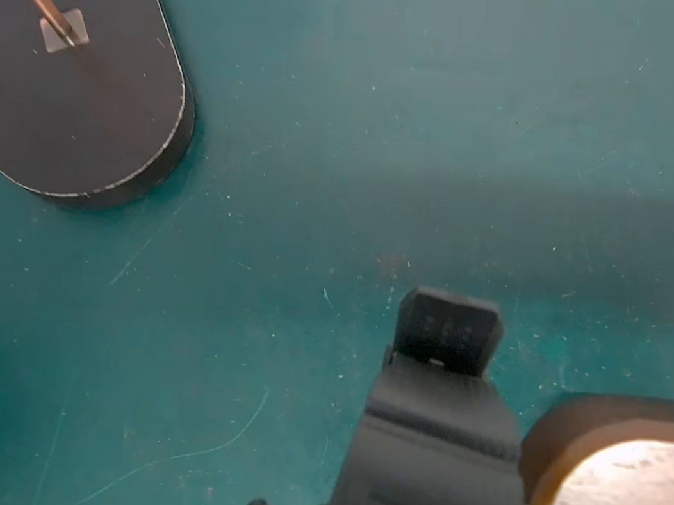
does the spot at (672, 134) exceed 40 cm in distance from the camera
no

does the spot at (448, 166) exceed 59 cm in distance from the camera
no

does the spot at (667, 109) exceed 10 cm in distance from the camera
yes

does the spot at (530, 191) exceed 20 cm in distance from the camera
yes

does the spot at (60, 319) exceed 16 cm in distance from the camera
yes

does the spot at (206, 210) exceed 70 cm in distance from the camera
no

